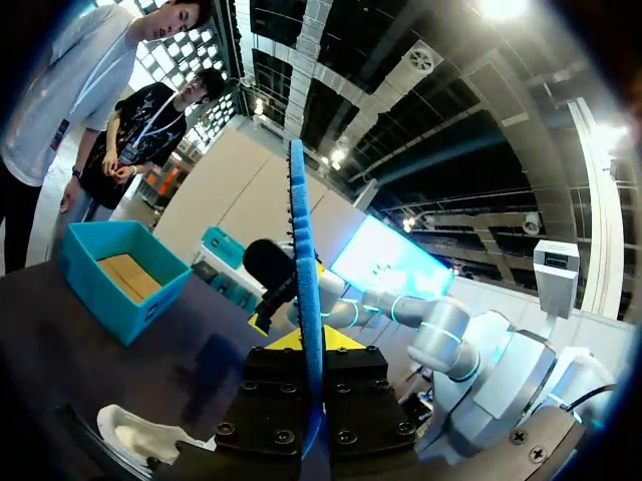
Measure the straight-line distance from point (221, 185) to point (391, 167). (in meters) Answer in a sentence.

The estimated distance from point (391, 167) to point (221, 185) is 4.51 meters.

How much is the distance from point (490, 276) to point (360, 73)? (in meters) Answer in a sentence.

Taking depth into account, point (490, 276) and point (360, 73) are 7.02 meters apart.

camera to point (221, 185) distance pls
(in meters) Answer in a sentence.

Point (221, 185) sits 2.26 meters from the camera.

